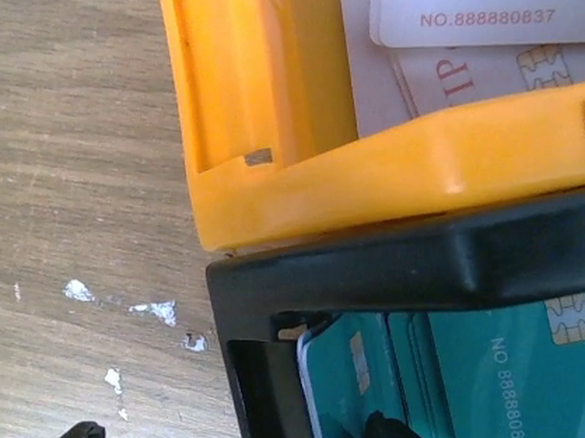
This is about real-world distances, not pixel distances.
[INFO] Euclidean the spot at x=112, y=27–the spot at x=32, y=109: 31 millimetres
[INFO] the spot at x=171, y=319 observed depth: 140 millimetres
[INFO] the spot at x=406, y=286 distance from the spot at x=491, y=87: 78 millimetres
